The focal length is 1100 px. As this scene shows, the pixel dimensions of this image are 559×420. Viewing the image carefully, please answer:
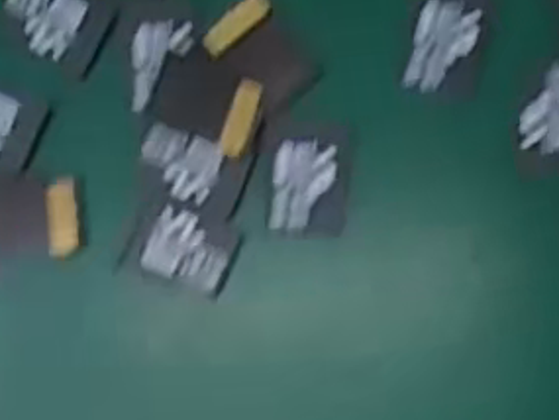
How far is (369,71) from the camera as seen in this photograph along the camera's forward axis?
141 mm

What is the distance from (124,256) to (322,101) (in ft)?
0.107

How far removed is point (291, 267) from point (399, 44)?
32 millimetres

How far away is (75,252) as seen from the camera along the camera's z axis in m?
0.150

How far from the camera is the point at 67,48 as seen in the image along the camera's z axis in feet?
0.496

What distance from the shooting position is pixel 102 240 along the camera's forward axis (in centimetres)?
14.9

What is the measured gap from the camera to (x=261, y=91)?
0.144 metres

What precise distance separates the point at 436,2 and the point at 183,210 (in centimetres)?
4.2

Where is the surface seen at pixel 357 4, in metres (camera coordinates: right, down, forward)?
(0.010, -0.026, 0.141)

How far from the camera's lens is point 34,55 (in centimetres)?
15.2

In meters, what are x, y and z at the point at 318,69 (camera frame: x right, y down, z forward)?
(0.005, -0.018, 0.142)

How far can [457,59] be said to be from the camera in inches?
5.42

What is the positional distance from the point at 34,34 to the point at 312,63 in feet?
0.124

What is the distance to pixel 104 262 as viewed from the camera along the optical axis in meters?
0.149

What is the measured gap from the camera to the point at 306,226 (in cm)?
14.2

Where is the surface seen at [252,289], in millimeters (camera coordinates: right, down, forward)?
(-3, 10, 145)

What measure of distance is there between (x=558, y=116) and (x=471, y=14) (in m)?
0.017
